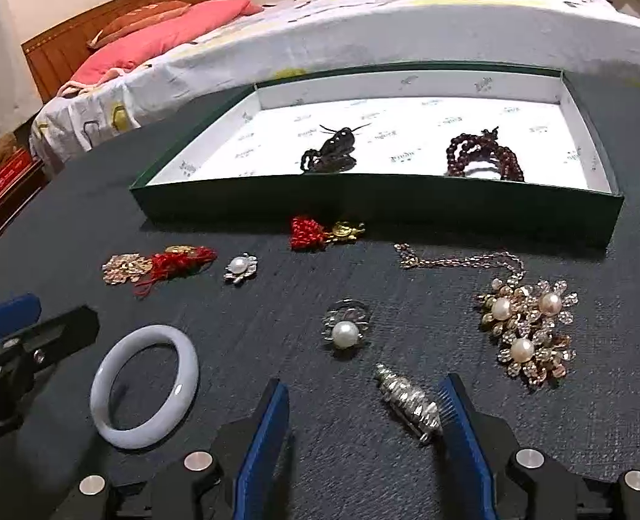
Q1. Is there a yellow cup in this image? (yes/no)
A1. no

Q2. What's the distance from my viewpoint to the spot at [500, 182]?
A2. approx. 15.7 cm

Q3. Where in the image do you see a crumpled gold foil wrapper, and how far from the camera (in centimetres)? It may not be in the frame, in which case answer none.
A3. none

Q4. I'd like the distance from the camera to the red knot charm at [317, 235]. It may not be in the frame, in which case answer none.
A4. approx. 20.5 cm

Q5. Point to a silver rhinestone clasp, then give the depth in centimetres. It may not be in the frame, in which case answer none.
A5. [408, 405], 12.7 cm

